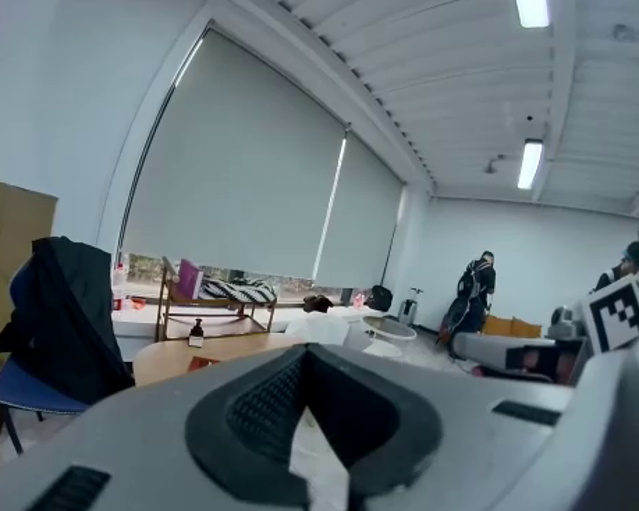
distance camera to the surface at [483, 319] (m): 2.82
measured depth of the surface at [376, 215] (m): 2.99
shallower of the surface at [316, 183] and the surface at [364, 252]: surface at [316, 183]
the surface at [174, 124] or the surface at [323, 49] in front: surface at [174, 124]
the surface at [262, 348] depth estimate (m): 1.10
